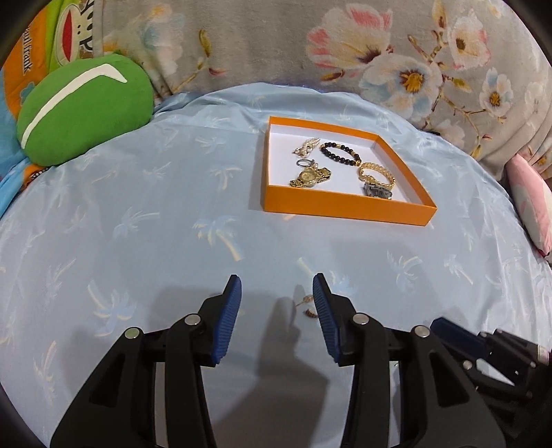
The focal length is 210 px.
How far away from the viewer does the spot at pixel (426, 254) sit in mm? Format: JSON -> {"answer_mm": 188}
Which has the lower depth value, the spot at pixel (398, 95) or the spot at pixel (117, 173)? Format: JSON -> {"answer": "spot at pixel (117, 173)"}
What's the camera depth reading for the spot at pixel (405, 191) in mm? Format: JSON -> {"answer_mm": 268}
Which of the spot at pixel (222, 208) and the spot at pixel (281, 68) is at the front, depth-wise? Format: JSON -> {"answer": "spot at pixel (222, 208)"}
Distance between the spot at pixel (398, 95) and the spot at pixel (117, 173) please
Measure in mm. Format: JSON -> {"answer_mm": 584}
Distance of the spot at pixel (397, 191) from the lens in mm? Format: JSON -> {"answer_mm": 267}
